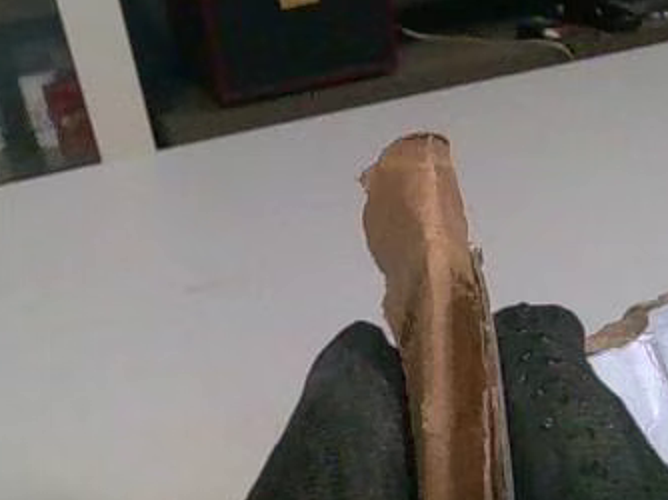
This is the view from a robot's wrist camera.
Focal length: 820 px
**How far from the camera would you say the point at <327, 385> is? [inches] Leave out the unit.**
3.1

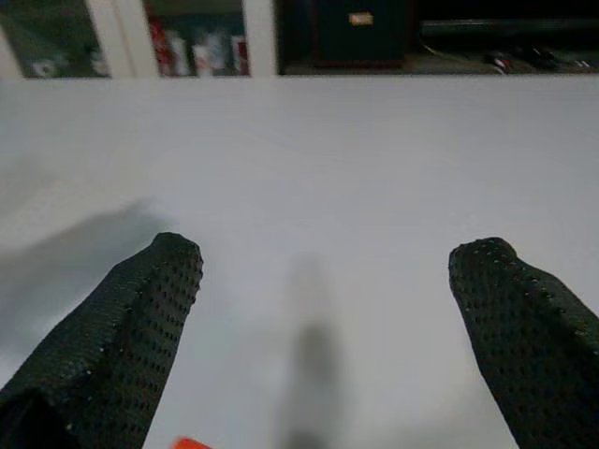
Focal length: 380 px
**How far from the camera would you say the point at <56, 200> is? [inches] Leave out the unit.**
11.3

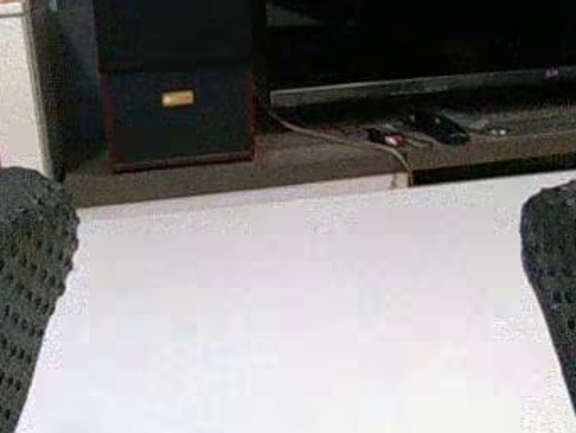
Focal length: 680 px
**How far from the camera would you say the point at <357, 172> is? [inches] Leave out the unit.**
42.8

